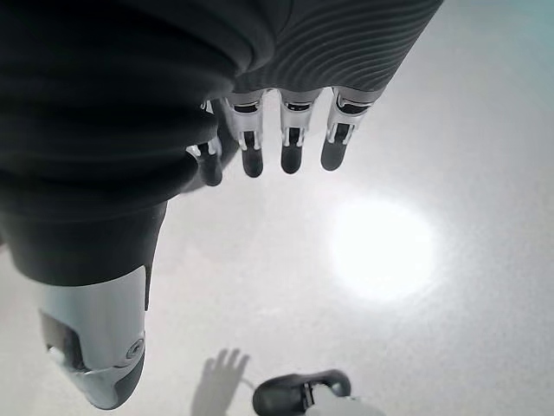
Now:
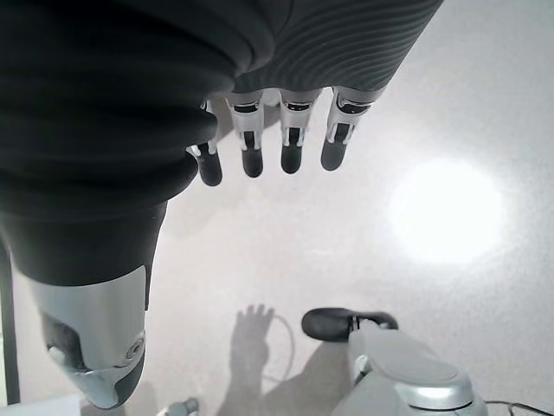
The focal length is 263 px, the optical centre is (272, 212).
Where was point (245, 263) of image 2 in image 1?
[184, 338]
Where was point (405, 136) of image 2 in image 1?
[331, 190]
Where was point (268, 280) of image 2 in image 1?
[211, 353]
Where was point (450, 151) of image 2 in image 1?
[370, 201]
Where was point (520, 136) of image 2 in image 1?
[423, 185]
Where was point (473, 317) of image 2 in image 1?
[415, 361]
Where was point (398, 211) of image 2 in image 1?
[334, 262]
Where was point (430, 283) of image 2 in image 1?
[373, 332]
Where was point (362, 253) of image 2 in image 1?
[306, 309]
